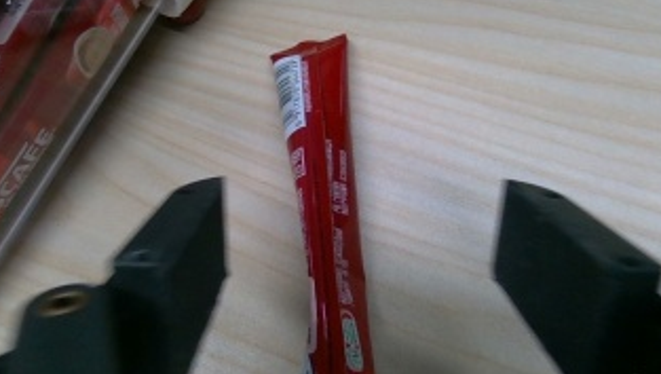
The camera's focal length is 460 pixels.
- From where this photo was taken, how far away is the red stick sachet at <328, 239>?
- Approximately 124 mm.
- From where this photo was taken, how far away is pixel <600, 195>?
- Approximately 134 mm.
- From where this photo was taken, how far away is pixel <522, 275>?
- Approximately 89 mm.
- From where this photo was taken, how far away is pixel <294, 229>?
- Approximately 133 mm.
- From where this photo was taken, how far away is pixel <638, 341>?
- Approximately 69 mm.
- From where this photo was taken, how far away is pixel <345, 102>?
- Approximately 146 mm.
